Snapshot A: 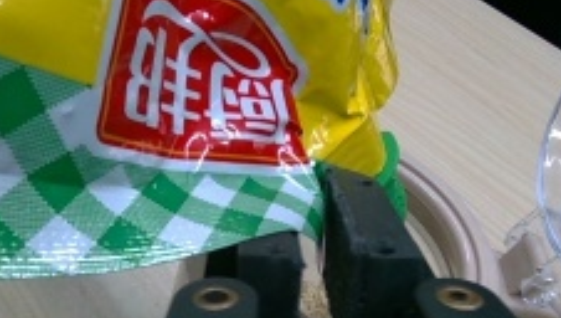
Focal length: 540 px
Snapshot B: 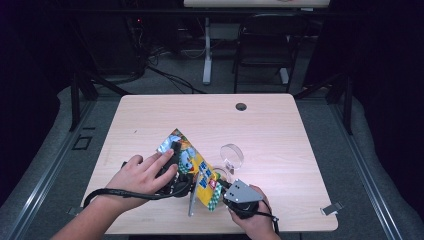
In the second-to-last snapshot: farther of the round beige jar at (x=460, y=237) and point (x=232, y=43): the round beige jar at (x=460, y=237)
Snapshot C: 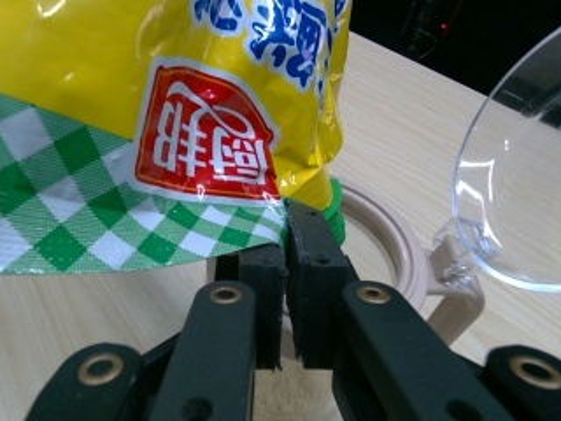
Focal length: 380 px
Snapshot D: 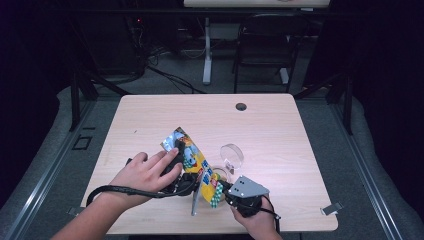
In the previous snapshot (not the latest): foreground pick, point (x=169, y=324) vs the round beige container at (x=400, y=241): the round beige container at (x=400, y=241)
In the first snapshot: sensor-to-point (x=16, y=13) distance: 8.2 cm
